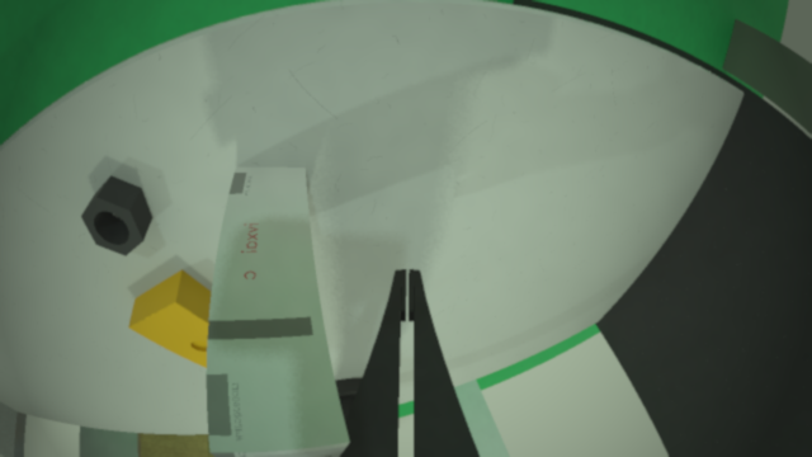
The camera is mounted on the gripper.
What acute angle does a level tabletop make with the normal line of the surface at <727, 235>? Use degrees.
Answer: around 0°
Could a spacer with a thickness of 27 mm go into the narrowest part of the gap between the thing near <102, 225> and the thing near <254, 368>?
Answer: yes
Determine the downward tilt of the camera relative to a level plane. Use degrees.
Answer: around 42°
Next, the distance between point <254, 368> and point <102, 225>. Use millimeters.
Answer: around 121 mm
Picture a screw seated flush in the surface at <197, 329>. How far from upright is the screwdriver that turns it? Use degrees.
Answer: around 0°
